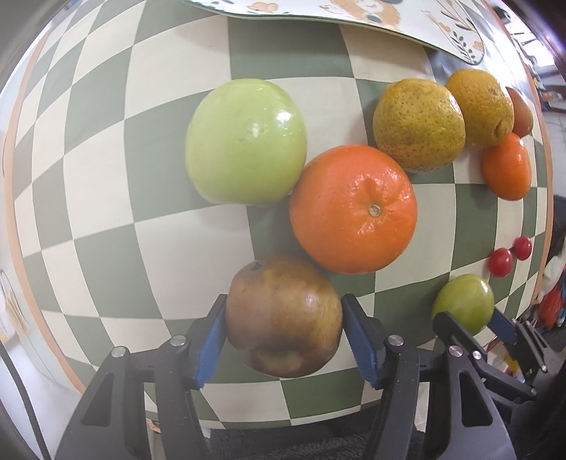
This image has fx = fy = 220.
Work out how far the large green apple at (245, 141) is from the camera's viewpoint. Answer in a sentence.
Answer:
From where the picture was taken, the large green apple at (245, 141) is about 3.0 inches away.
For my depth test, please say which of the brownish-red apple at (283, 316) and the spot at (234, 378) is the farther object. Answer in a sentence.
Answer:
For the brownish-red apple at (283, 316) versus the spot at (234, 378), the deeper object is the spot at (234, 378).
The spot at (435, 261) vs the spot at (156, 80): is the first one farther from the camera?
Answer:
Yes.
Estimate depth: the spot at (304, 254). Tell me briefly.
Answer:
The spot at (304, 254) is at a depth of 5.8 inches.
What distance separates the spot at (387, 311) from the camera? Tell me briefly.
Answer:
The spot at (387, 311) sits 6.4 inches from the camera.
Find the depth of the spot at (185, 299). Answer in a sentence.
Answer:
Along the camera's viewing axis, the spot at (185, 299) is 6.0 inches out.
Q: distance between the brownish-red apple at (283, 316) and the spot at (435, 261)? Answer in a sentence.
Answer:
Taking depth into account, the brownish-red apple at (283, 316) and the spot at (435, 261) are 5.9 inches apart.
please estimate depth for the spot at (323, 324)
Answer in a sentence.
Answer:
The distance from the camera to the spot at (323, 324) is 3.5 inches.
